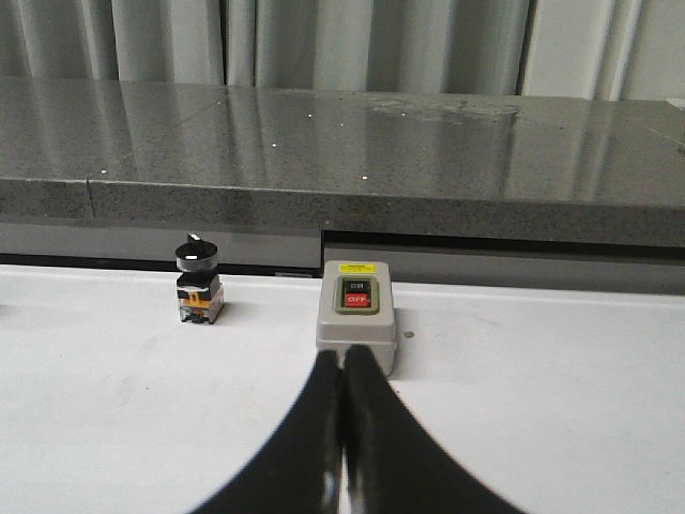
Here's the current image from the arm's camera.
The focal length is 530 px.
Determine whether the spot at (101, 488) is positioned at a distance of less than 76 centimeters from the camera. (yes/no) yes
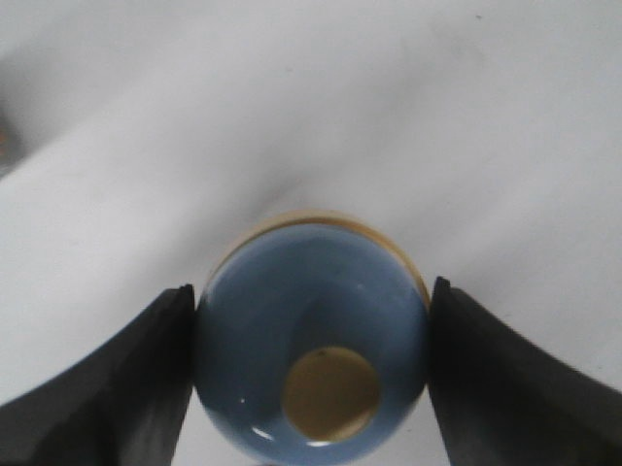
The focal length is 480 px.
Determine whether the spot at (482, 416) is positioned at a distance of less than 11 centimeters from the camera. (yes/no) yes
